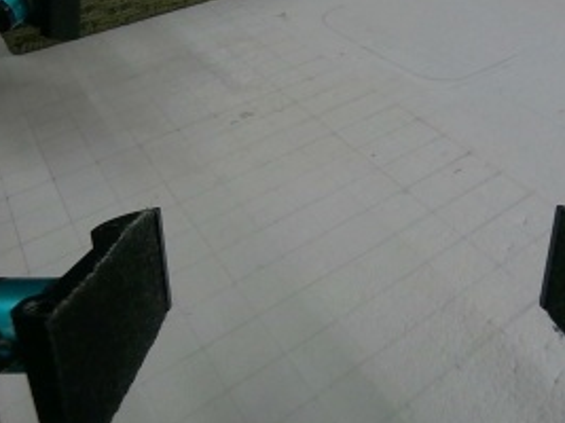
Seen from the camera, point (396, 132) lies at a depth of 257mm.
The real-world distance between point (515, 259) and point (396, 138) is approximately 95mm.
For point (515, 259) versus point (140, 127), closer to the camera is point (515, 259).
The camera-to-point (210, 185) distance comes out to 238mm.
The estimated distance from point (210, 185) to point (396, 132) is 108mm.
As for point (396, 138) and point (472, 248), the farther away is point (396, 138).
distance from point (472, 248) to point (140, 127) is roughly 197mm
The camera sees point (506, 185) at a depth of 221mm.
